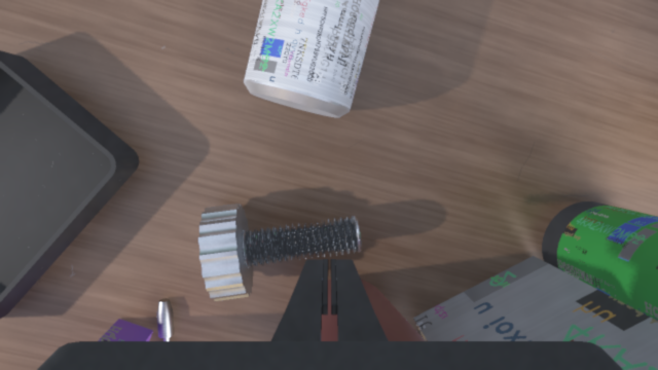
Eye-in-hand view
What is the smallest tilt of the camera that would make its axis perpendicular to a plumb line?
81 deg

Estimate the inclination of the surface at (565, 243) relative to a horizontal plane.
90 deg

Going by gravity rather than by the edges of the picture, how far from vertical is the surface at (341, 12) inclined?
68 deg

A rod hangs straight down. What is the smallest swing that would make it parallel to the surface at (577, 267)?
0 deg

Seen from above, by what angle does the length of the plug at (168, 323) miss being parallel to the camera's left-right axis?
89 deg

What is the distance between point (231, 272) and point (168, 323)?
7.3 cm

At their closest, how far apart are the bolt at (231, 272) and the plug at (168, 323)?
3.5 cm

